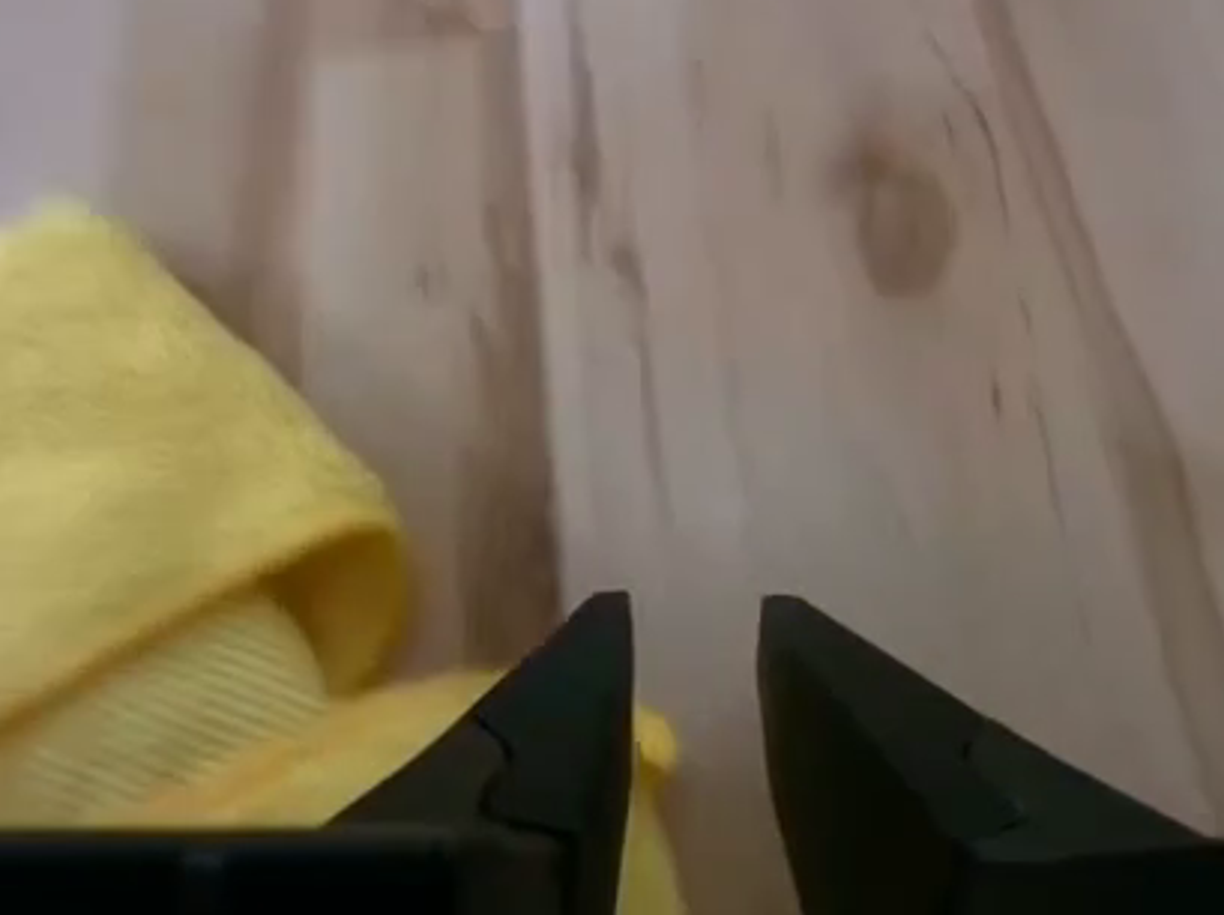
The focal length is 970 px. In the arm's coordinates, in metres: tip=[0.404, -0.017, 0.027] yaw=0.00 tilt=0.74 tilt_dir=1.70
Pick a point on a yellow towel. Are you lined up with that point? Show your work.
Yellow towel: at (363, 575)
Spot straight below the gripper: (722, 701)
Error right in the picture ≈ -0.054 m
Error up in the picture ≈ 0.018 m
Picture right, in the arm's axes = (cos(yaw), sin(yaw)) = (cos(0.00), sin(0.00)) = (1.000, 0.000)
Picture up, in the arm's axes = (-sin(yaw), cos(yaw)) = (0.000, 1.000)
Move = error right × picture right + error up × picture up = -0.054 × (1.000, 0.000) + 0.018 × (0.000, 1.000) = (-0.054, 0.018) m
Target = tip + move = (0.404, -0.017) + (-0.054, 0.018) = (0.350, 0.001) m
Length of the move = √((-0.054)² + 0.018²) = 0.057 m
Lined up (within 0.02 m)? 0.057 ≥ 0.02, so no
